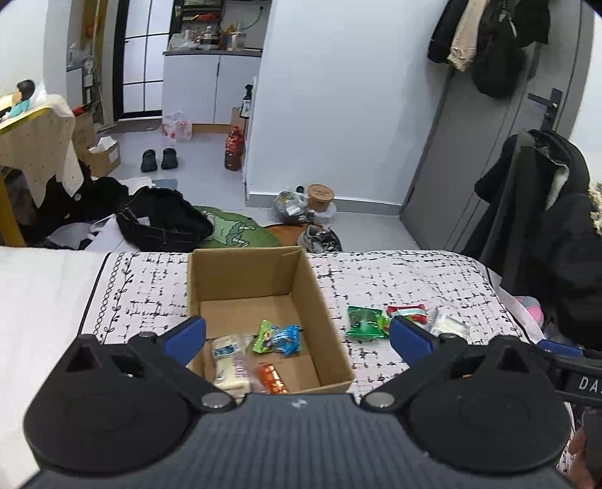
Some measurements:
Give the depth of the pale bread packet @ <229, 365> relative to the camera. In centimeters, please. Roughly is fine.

~26 cm.

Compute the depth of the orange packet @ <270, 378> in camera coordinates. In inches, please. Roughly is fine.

~12 in.

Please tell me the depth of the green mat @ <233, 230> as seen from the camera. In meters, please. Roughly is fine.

~1.26 m.

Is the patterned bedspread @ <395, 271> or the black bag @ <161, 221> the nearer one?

The patterned bedspread.

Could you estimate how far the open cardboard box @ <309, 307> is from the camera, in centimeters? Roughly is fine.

~36 cm.

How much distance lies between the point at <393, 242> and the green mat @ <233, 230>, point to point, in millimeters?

~827 mm.

